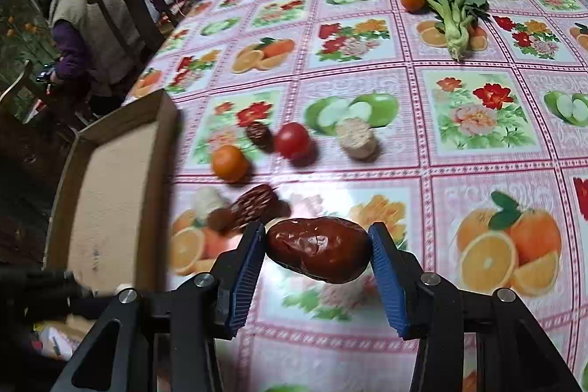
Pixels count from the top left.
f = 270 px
- the red date @ (319, 250) major axis length: 0.046 m
- proximity winner the red date @ (319, 250) vs the cardboard box @ (116, 191): The red date
- Euclidean the cardboard box @ (116, 191)–the red date @ (319, 250): 0.302 m
